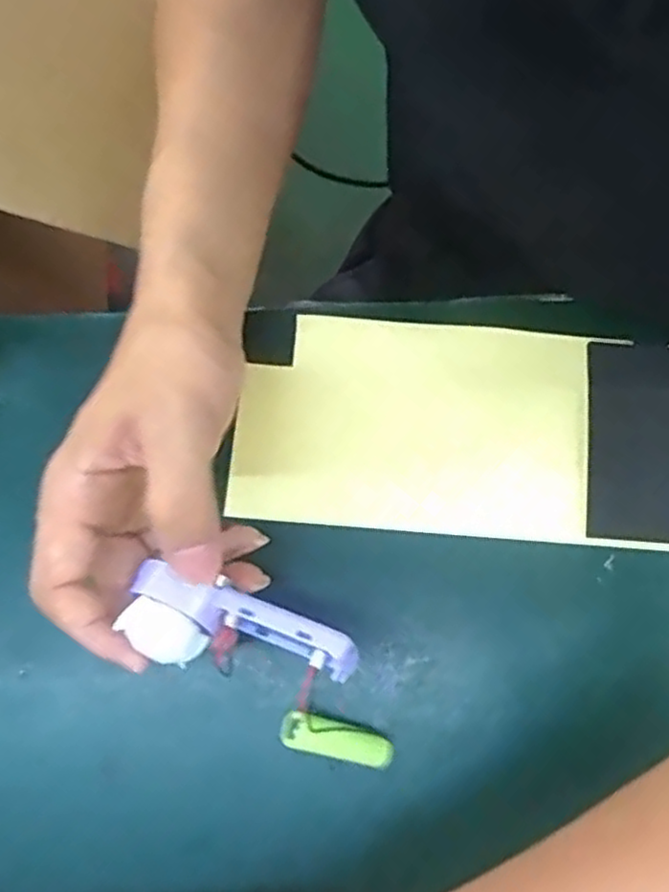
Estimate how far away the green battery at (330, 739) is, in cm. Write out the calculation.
Edges: (280, 726), (394, 752)
Physical size ≈ 4.9 cm
Size in pixels = sqrt((394 - 280)^2 + (752 - 726)^2) = 117 px
Focal length ≈ 730 px
Distance from the camera = focal length * physical size / size in pixels = 730 * 4.9 / 117 = 30.6 cm
